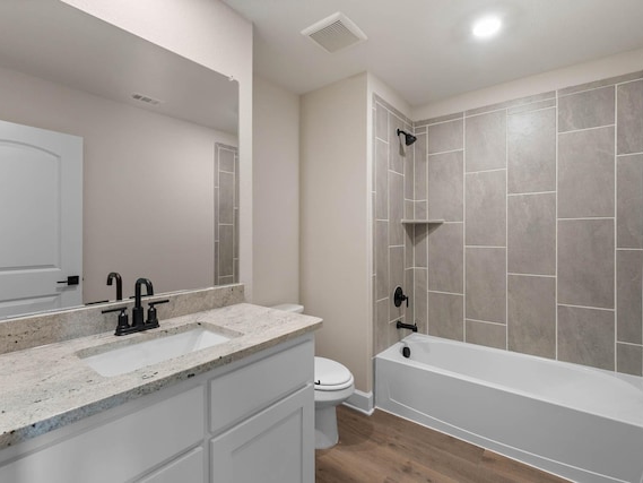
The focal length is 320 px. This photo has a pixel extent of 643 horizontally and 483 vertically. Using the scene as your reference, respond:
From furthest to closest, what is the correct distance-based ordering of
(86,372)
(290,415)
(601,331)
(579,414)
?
(601,331) → (579,414) → (290,415) → (86,372)

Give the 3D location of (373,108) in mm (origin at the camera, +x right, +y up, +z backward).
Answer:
(392, 1002, -2377)

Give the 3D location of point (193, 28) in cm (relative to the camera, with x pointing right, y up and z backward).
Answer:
(-61, 101, -151)

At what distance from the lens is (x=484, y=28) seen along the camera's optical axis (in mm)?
1835

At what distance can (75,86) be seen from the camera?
117 cm

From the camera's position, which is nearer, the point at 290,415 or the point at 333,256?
the point at 290,415

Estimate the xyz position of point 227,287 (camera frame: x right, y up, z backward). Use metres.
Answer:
(-0.49, -0.24, -1.66)

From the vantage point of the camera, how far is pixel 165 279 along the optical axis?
4.77 feet

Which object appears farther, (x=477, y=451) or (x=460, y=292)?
(x=460, y=292)

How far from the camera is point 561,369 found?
2248mm

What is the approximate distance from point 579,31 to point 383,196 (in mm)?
1501

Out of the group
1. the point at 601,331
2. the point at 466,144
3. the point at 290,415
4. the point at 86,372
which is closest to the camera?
the point at 86,372

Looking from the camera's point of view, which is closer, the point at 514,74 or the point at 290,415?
the point at 290,415

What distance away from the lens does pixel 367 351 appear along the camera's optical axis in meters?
2.37

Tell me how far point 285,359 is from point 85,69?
1337mm

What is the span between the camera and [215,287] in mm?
1616

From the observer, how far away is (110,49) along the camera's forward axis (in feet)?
4.14

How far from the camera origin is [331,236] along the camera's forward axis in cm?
254

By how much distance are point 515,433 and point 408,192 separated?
1925 mm

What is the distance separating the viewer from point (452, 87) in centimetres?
259

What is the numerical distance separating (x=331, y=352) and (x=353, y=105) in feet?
6.37

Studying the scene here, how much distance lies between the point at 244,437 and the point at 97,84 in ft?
4.64

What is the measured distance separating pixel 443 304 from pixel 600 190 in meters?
1.39
